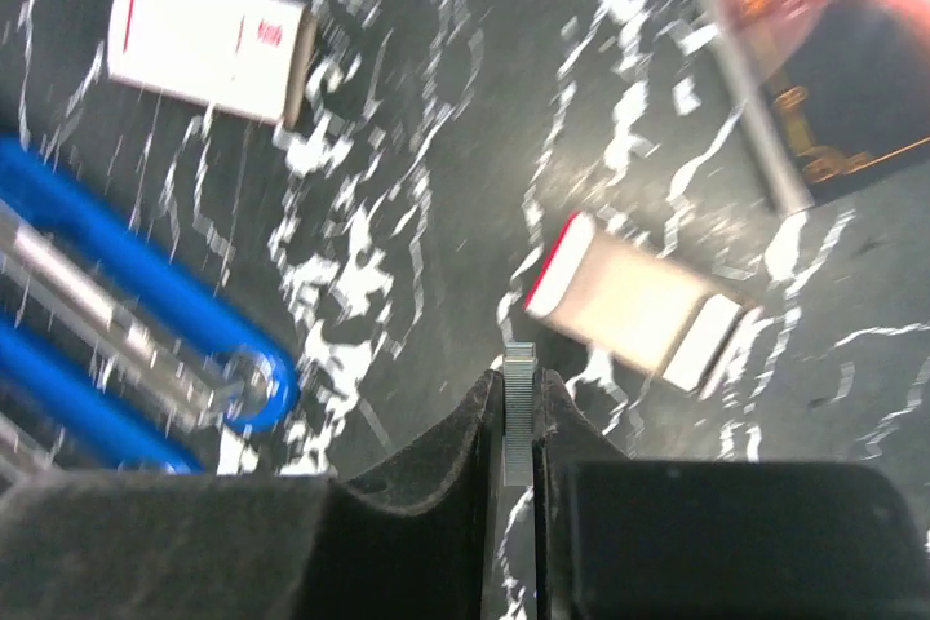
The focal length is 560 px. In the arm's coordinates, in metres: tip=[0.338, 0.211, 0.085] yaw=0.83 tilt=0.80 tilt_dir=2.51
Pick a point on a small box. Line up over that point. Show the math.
Small box: at (217, 52)
Going straight down, the gripper lands at: (542, 347)
Gap right in the picture ≈ -0.116 m
Gap up in the picture ≈ 0.108 m
Picture right, in the arm's axes = (cos(yaw), sin(yaw)) = (cos(0.83), sin(0.83)) = (0.675, 0.738)
Picture up, in the arm's axes = (-sin(yaw), cos(yaw)) = (-0.738, 0.675)
Move = gap right · picture right + gap up · picture up = -0.116 · (0.675, 0.738) + 0.108 · (-0.738, 0.675) = (-0.158, -0.013) m
Target = tip + move = (0.338, 0.211) + (-0.158, -0.013) = (0.180, 0.198) m
Length of the move = √((-0.158)² + (-0.013)²) = 0.159 m
Lined up before moving (within 0.02 m)? 0.159 ≥ 0.02, so no
